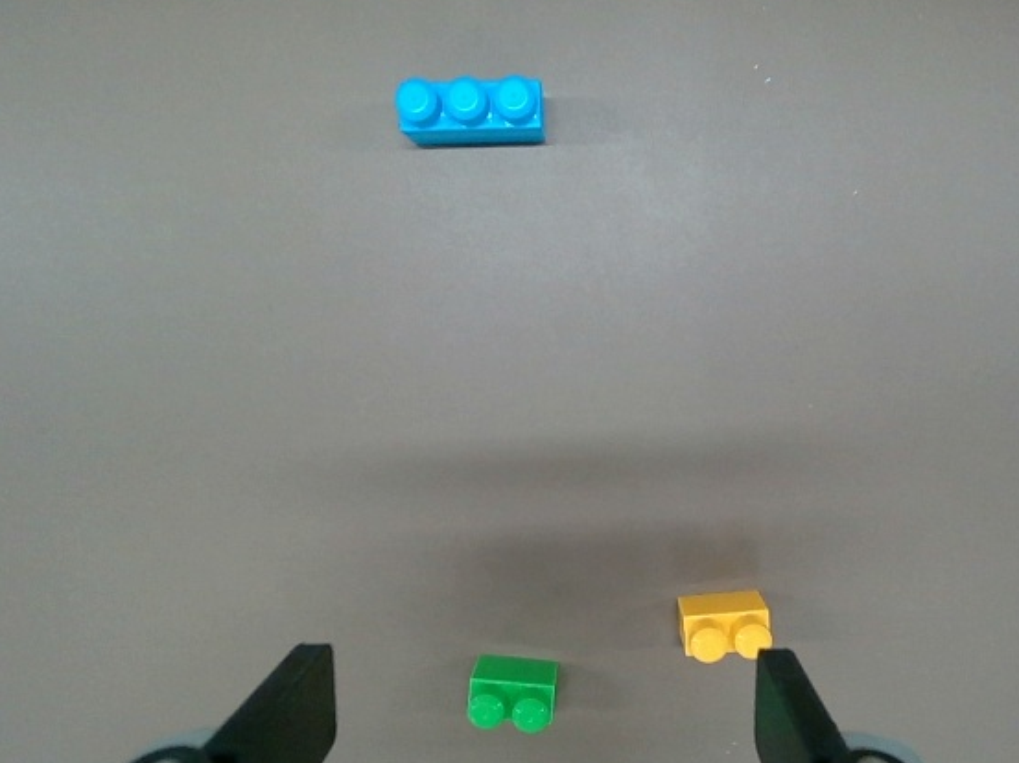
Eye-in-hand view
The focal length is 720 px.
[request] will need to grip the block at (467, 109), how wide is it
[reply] Around 45 millimetres, I'd say.
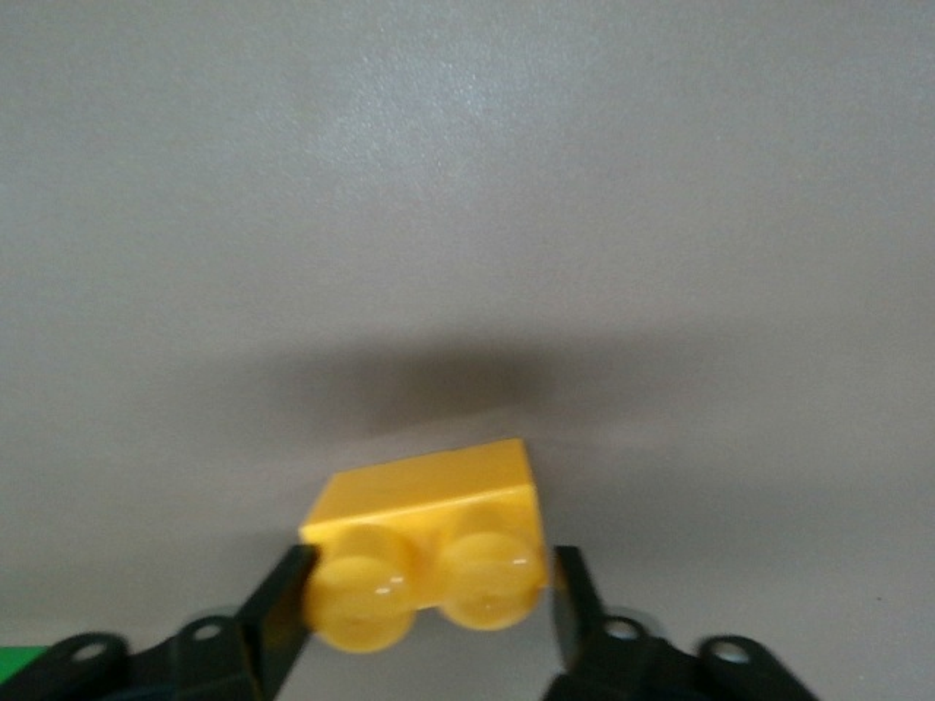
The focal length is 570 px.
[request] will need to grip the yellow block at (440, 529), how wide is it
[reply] Around 57 millimetres, I'd say.
